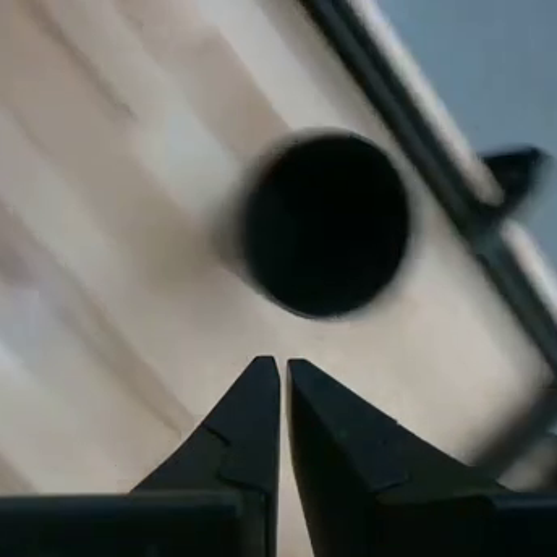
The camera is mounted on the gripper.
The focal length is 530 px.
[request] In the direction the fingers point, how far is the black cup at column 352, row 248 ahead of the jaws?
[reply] 141mm
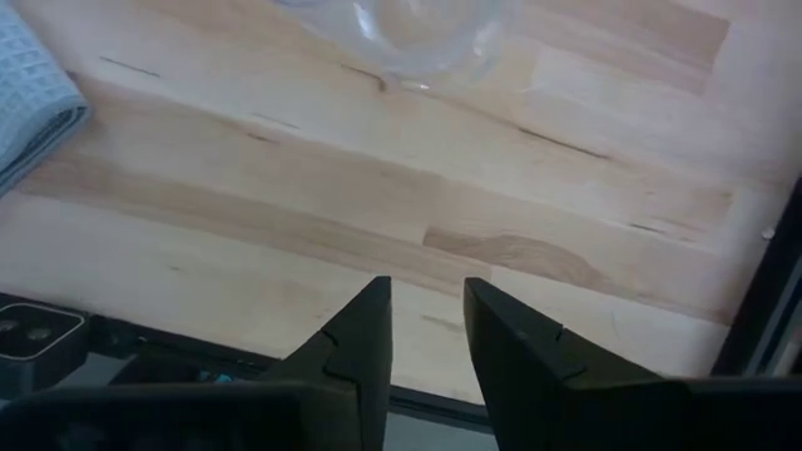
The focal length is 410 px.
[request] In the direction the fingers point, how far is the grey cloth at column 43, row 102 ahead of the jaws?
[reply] 118mm
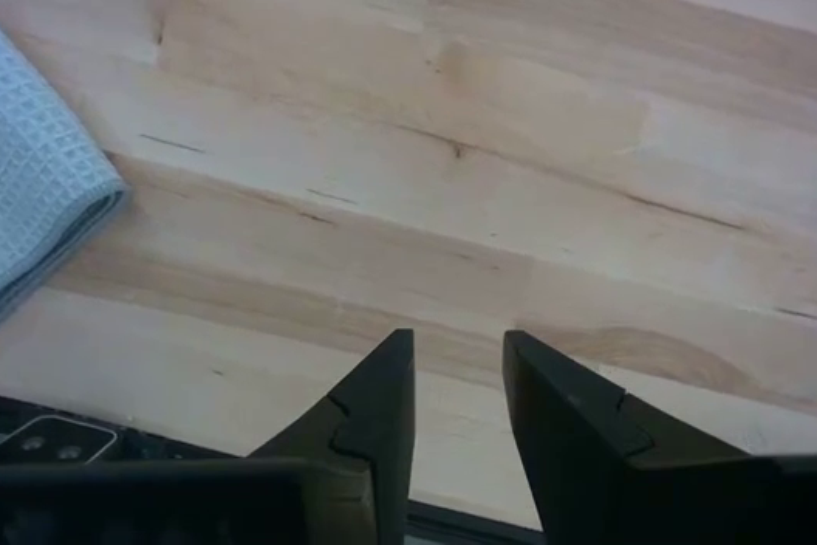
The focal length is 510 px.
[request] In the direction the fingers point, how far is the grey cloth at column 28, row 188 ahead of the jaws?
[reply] 133mm
